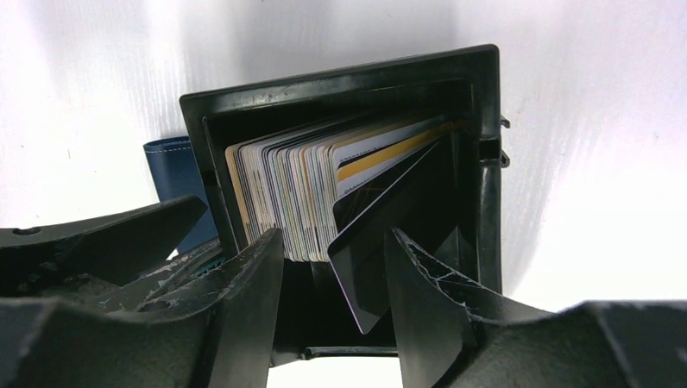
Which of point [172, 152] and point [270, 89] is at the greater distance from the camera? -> point [172, 152]
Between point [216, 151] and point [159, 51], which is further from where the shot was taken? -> point [159, 51]
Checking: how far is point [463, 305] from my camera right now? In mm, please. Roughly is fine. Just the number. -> 73
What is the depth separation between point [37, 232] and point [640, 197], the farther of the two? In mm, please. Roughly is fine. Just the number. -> 51
